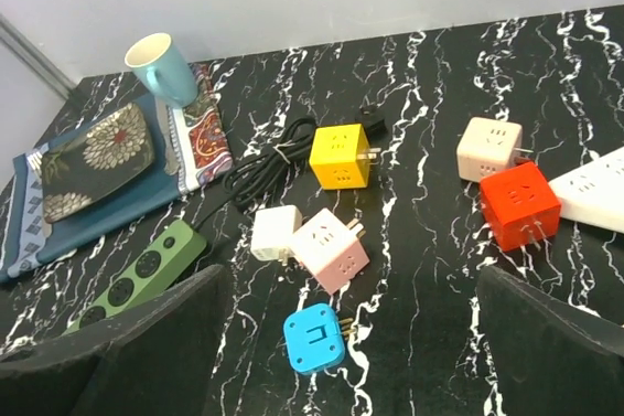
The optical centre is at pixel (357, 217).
Operator: In the camera frame (x right, y down, z forward), what are the coordinates of the green power strip if the origin is placed at the point where the gripper's fingertips meet? Use millimeters.
Robot: (-245, 47, 369)
Operator: Using camera axes x right, y down, z forward, what displacement in millimeters would take the gripper's fingertips to the pink adapter?
Robot: (-32, 10, 302)
